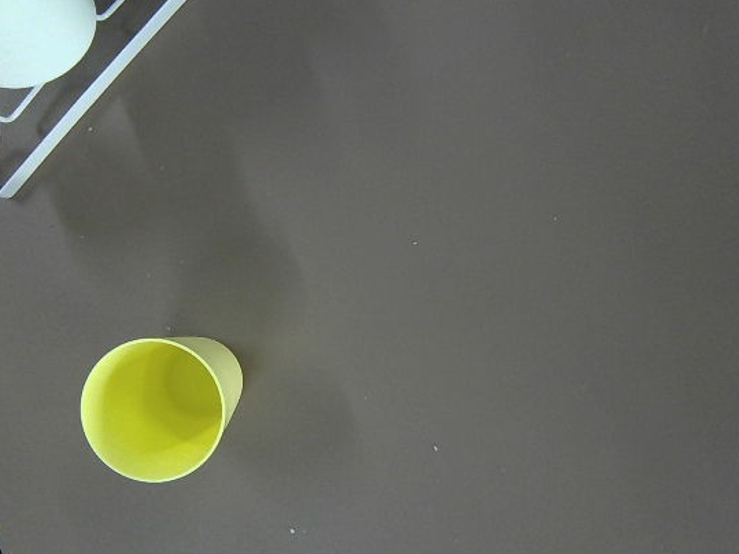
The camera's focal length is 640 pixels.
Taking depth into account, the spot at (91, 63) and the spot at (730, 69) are 39.9 cm apart.
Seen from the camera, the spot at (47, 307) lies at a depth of 41.4 cm.
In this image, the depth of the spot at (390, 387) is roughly 40.7 cm.
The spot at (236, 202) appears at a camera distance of 40.7 cm.
